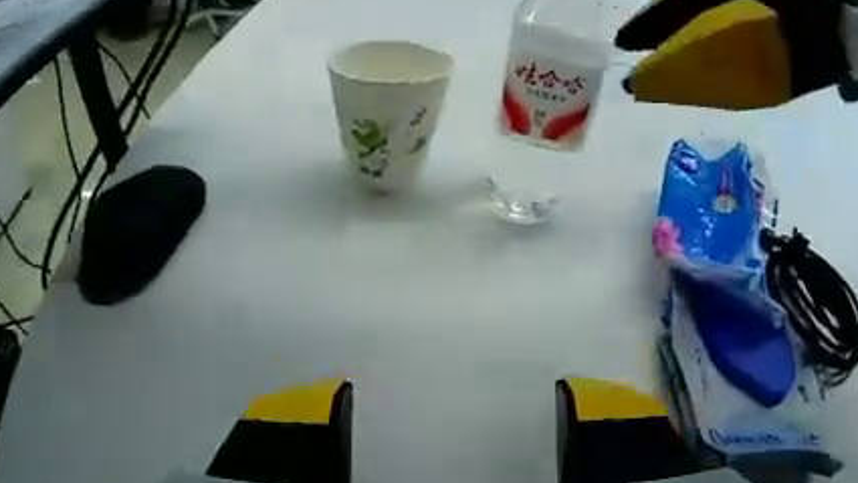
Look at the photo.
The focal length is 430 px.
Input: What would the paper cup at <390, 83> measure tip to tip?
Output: That's around 3.6 inches.
